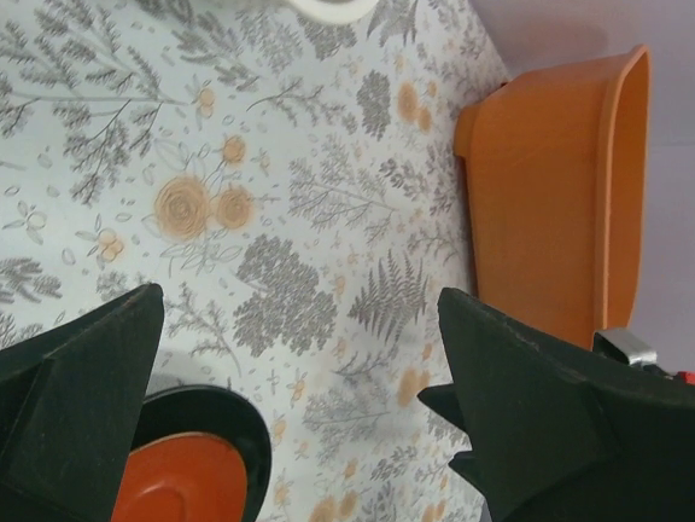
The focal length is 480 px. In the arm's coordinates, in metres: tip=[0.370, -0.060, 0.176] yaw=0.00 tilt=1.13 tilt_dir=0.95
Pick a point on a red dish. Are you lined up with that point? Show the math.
Red dish: pixel (184, 480)
Where the gripper would land if it went straight down: (73, 263)
Offset right in the image ≈ 0.050 m
Offset up in the image ≈ -0.130 m
Image right, in the arm's axes = (cos(yaw), sin(yaw)) = (cos(0.00), sin(0.00)) = (1.000, 0.000)
Image up, in the arm's axes = (-sin(yaw), cos(yaw)) = (0.000, 1.000)
Move = offset right × image right + offset up × image up = 0.050 × (1.000, 0.000) + (-0.130) × (0.000, 1.000) = (0.050, -0.130) m
New position = tip + move = (0.370, -0.060) + (0.050, -0.130) = (0.420, -0.190) m
Length of the move = √(0.050² + (-0.130)²) = 0.139 m
Lined up (within 0.02 m)? 0.139 ≥ 0.02, so no
